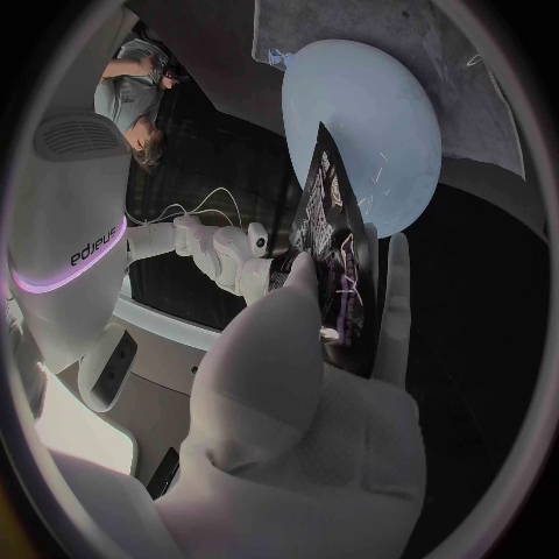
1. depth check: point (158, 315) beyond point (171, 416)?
Yes
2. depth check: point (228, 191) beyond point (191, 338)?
No
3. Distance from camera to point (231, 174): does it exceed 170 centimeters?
No
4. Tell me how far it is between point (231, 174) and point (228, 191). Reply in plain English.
The direct distance between point (231, 174) and point (228, 191) works out to 10.4 centimeters.
